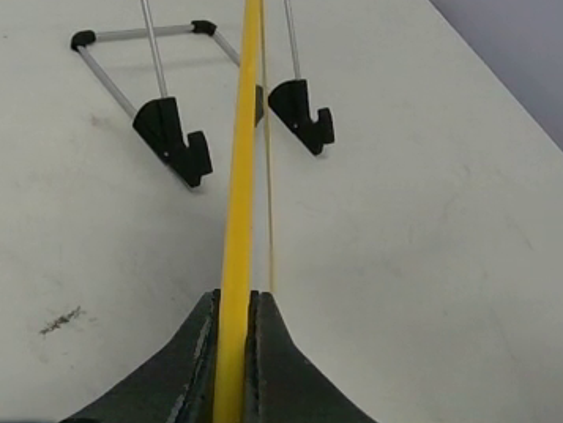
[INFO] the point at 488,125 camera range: 0.766 m
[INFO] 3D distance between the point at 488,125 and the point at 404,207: 0.263 m
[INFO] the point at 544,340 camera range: 0.538 m
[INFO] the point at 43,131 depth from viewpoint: 0.421 m
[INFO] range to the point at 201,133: 0.444 m
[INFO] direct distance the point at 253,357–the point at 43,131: 0.366 m
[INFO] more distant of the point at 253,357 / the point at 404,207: The point at 404,207
